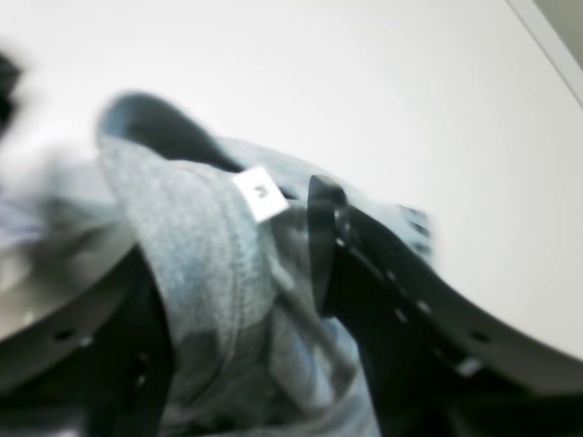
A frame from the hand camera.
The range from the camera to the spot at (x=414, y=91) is 0.304 m.
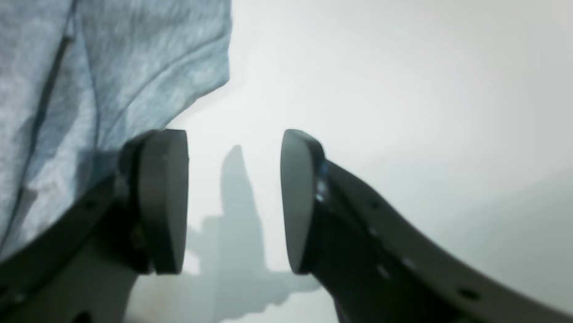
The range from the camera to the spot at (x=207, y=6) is 0.148 m.
